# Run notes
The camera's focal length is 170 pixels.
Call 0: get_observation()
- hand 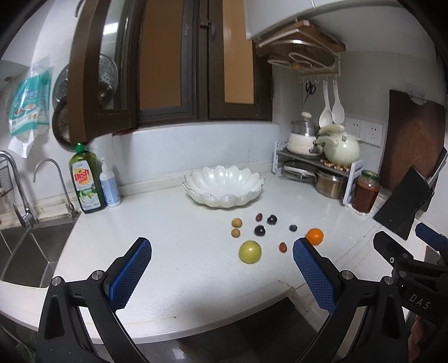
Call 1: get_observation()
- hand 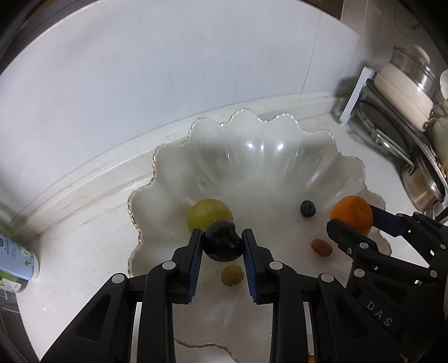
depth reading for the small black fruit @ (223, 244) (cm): 10.3
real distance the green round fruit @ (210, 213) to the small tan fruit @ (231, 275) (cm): 6.4
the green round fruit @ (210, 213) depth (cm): 15.9
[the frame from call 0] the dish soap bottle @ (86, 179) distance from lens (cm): 45.3
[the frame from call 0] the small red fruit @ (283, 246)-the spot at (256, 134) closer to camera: small red fruit @ (283, 246)
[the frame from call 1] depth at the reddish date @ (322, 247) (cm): 17.0
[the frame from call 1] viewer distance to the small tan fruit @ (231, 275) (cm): 15.2
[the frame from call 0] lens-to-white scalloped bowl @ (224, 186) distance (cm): 68.1
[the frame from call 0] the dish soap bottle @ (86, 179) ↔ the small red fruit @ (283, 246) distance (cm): 63.6
